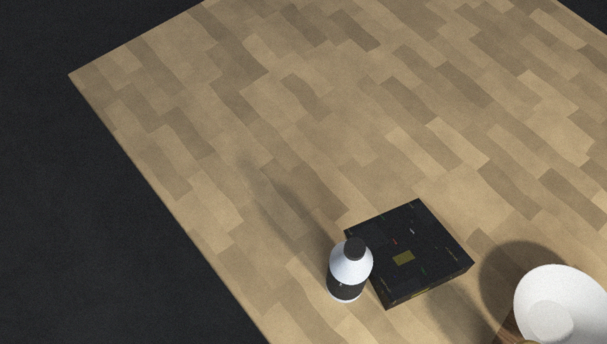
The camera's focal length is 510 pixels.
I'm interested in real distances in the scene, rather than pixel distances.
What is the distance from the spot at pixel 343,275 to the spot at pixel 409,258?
6.3 inches
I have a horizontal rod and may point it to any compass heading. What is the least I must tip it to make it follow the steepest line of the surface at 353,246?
0 degrees
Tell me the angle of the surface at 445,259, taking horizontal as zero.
20 degrees
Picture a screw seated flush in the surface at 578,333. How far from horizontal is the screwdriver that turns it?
40 degrees
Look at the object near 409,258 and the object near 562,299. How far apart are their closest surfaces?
2.8 inches
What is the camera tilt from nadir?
28 degrees
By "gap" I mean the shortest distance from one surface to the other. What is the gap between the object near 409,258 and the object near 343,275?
0.4 inches
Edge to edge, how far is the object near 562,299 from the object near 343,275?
8.8 inches
